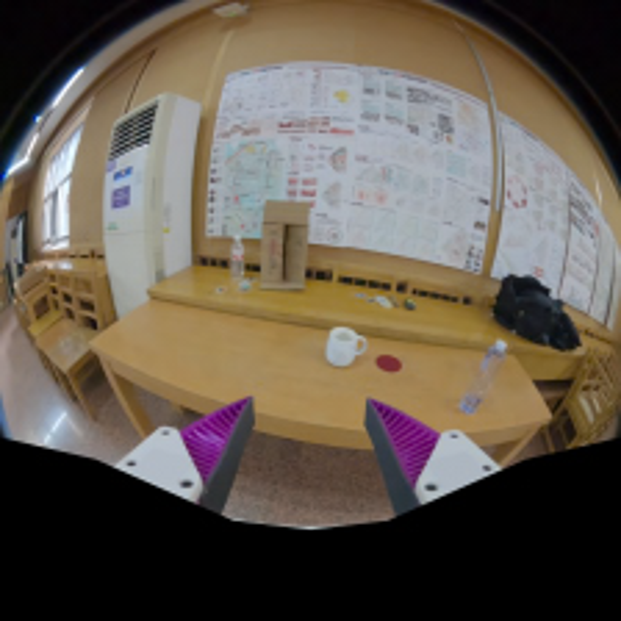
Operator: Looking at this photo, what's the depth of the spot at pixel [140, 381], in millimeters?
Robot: 601 millimeters
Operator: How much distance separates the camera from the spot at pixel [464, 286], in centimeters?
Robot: 123.1 centimeters
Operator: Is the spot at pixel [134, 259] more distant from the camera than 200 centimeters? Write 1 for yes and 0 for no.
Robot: 0
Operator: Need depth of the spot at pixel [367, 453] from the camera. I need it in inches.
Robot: 45.9 inches
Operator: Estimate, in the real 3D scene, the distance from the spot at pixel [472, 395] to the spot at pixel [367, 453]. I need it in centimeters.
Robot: 86.7 centimeters
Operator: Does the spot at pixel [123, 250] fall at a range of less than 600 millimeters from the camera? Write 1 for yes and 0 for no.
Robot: 0
